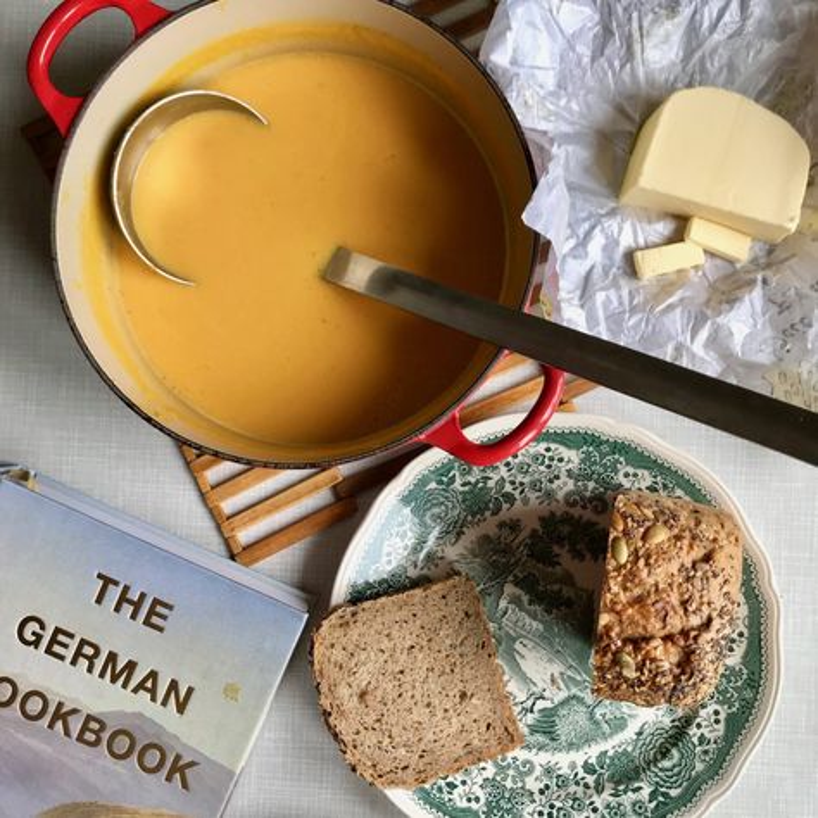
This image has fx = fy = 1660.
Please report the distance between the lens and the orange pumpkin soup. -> I'd estimate 84.6 centimeters.
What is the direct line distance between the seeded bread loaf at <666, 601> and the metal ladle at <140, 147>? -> About 35.6 centimeters apart.
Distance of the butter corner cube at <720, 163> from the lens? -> Maybe 86.0 centimeters.
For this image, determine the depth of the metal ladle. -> Close to 84.9 centimeters.
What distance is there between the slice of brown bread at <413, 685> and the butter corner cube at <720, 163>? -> I get 32.4 centimeters.
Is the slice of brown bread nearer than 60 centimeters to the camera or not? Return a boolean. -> false
